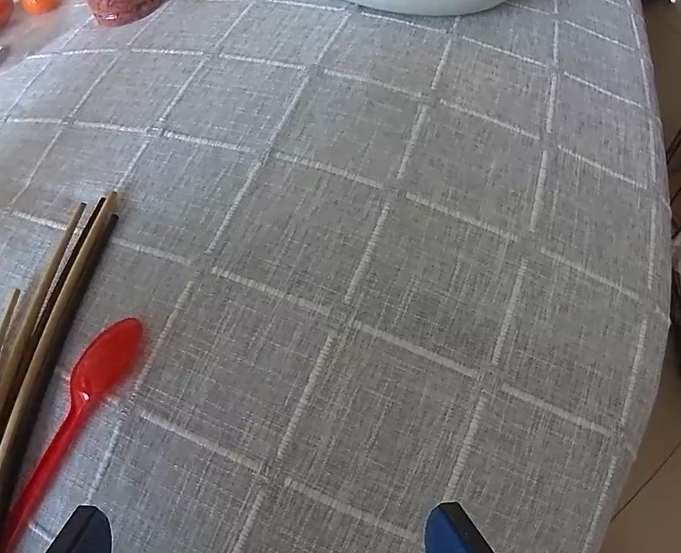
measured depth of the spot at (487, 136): 257 mm.
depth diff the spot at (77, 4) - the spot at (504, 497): 171 mm.
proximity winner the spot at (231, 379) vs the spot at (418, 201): The spot at (231, 379).
